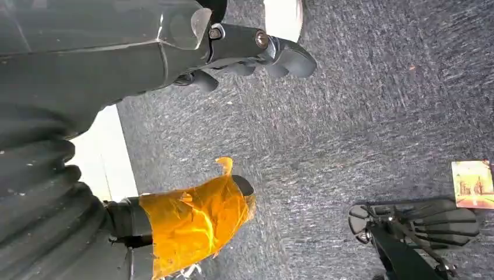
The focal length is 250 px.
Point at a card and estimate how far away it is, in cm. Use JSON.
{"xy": [472, 184], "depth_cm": 46.4}
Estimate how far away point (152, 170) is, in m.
1.17
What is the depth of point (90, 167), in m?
1.20
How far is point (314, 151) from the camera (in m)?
0.67
